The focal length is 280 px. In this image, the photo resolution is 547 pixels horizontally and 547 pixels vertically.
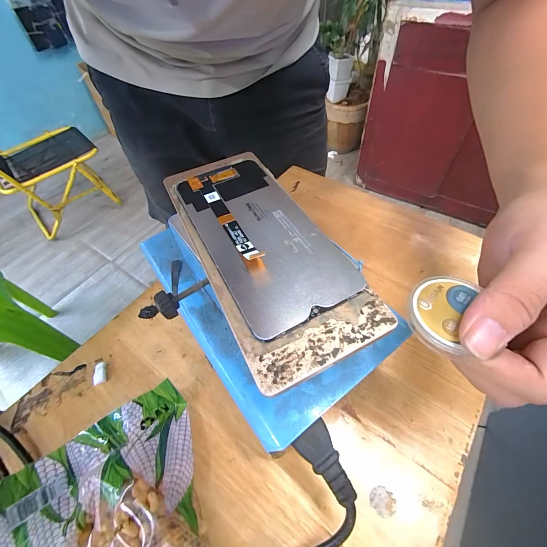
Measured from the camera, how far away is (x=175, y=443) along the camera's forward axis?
215mm

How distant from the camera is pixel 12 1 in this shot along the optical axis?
133.1 cm

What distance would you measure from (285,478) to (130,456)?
0.384 ft

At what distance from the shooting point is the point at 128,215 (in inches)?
58.65

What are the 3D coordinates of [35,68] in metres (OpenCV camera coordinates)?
(-1.339, -1.151, 1.580)

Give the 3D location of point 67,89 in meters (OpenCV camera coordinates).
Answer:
(-1.248, -1.112, 1.701)

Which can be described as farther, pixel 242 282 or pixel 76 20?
pixel 76 20

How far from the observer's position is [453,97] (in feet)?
3.72

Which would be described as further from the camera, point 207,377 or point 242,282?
point 207,377

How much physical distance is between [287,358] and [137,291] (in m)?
1.23

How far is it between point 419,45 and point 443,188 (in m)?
0.57

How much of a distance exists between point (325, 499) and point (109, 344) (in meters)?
0.24

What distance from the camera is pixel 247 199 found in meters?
0.20

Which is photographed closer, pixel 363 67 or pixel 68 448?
pixel 68 448

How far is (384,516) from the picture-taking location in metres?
0.20

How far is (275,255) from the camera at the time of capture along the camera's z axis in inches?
6.80

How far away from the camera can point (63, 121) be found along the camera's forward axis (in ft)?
5.53

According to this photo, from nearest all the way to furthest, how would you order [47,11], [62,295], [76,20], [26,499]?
[26,499] < [76,20] < [62,295] < [47,11]

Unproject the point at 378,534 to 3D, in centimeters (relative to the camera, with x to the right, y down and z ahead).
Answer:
(7.4, 18.4, 19.8)

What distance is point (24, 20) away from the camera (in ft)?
4.47

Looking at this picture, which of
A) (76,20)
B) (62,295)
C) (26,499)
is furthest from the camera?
(62,295)

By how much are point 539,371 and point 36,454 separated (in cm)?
35.0

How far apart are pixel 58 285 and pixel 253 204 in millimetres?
1381
